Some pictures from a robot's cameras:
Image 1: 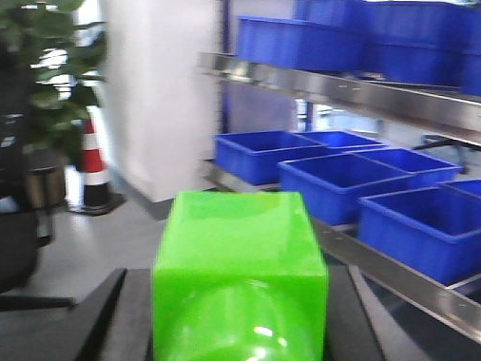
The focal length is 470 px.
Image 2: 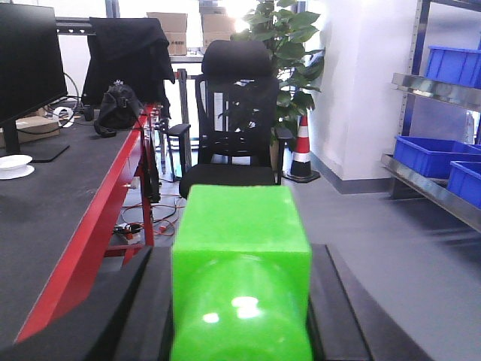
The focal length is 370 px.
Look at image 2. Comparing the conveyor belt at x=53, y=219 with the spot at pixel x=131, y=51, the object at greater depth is the spot at pixel x=131, y=51.
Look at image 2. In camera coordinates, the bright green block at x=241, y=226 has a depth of 9 centimeters.
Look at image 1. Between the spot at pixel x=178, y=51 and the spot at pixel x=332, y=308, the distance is 219 centimeters.
